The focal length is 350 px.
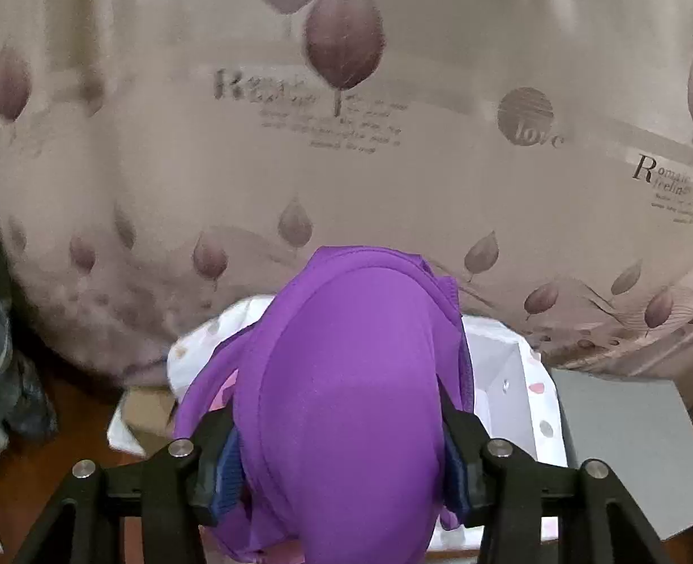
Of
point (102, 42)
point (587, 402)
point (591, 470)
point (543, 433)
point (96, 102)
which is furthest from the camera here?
point (587, 402)

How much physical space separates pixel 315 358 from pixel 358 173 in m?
0.40

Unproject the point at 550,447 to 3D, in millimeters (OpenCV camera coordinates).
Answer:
(310, 247, 419)

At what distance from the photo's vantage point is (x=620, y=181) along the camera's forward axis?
388mm

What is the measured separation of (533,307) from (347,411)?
0.61 metres

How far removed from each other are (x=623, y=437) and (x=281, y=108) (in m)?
0.81

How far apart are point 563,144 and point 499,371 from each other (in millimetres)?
337

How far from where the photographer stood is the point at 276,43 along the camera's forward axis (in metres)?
0.34

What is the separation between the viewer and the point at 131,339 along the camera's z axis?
662 millimetres

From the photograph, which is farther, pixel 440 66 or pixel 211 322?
pixel 211 322

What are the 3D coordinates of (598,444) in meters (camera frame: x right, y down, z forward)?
(0.454, 0.286, 0.456)

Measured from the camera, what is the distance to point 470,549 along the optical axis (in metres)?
0.30

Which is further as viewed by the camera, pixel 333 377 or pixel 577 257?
pixel 577 257

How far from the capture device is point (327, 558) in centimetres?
7.1

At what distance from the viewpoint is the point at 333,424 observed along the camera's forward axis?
0.08 m

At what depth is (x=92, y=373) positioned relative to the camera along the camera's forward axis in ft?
2.31

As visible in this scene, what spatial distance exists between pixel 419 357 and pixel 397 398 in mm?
17

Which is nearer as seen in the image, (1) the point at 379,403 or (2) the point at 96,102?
(1) the point at 379,403

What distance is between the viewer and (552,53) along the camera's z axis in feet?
1.00

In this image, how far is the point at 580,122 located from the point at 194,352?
70.5 centimetres

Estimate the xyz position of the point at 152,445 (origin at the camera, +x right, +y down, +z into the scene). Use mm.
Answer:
(-439, 366, 637)

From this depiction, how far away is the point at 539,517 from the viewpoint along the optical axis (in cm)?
5.2

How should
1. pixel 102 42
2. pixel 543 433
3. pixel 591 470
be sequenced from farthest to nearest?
1. pixel 543 433
2. pixel 102 42
3. pixel 591 470
